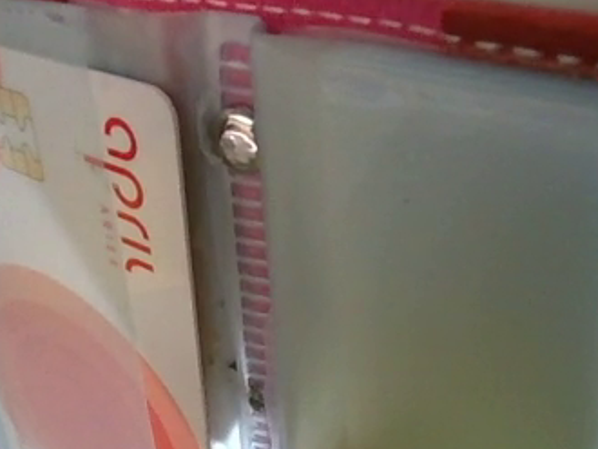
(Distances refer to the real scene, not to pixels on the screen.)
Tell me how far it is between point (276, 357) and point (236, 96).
30 mm

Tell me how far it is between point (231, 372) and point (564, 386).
40 mm

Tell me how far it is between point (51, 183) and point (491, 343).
56 mm

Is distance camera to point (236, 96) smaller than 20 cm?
yes

